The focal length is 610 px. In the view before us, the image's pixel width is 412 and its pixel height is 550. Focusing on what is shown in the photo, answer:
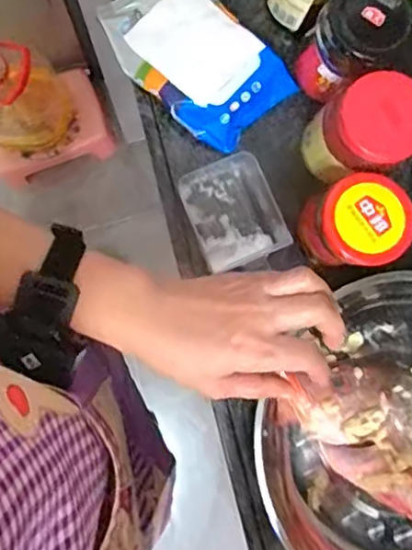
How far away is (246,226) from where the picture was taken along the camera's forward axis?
53.5cm

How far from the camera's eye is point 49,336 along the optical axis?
407mm

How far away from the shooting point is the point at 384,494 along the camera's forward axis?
51.8 cm

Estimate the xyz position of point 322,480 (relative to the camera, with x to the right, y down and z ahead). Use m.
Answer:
(0.094, 0.160, 0.544)

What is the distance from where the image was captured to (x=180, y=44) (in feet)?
1.663

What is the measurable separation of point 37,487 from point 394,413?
1.010ft

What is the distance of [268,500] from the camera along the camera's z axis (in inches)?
21.56

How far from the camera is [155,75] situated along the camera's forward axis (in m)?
0.505

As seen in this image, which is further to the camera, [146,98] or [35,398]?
[146,98]

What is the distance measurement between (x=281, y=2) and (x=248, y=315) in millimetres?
275

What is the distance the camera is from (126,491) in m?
0.514

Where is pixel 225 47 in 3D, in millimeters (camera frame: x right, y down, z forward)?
(17, -201, 505)

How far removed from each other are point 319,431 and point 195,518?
3.144 ft

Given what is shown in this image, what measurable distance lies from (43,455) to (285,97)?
359mm

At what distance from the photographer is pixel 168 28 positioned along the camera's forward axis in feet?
1.661

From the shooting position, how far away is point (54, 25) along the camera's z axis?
3.369 feet

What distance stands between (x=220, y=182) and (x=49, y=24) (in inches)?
27.07

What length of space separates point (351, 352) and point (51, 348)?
25.8cm

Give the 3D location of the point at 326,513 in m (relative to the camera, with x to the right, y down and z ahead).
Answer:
(0.097, 0.185, 0.547)
